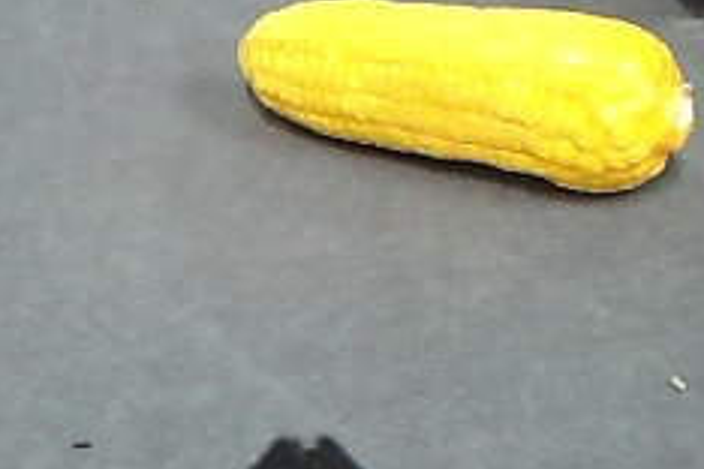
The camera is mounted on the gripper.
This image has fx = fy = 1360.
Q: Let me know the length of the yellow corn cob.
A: My estimate is 0.132 m.
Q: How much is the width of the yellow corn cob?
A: Best guess: 0.043 m.
